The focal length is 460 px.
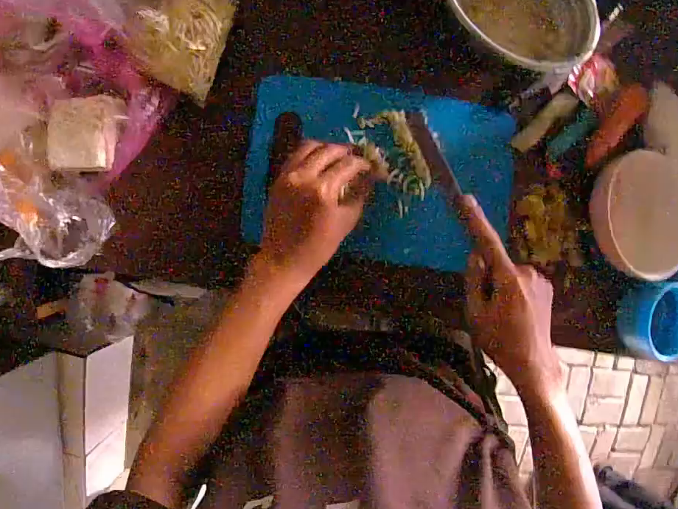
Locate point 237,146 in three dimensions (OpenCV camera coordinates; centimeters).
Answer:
(-10.3, -11.4, 45.7)

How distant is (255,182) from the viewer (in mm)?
459

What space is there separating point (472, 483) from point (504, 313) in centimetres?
16.9

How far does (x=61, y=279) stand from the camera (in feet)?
3.239

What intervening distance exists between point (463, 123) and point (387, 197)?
0.127 metres

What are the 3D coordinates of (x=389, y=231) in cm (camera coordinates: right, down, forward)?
(5.2, -2.4, 46.8)

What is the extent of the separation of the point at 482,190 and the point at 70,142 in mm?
456

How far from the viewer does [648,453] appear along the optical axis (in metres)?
1.758

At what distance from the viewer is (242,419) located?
34.9 centimetres

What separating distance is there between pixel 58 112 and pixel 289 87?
258mm

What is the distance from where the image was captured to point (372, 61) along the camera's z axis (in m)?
0.476

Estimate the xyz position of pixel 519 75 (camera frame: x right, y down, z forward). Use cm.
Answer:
(22.2, -21.9, 49.1)

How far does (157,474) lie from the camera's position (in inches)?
12.02

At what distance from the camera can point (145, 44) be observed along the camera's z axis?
1.408 ft

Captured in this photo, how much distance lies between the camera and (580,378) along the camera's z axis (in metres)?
1.607

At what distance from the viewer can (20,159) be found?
1.345 ft
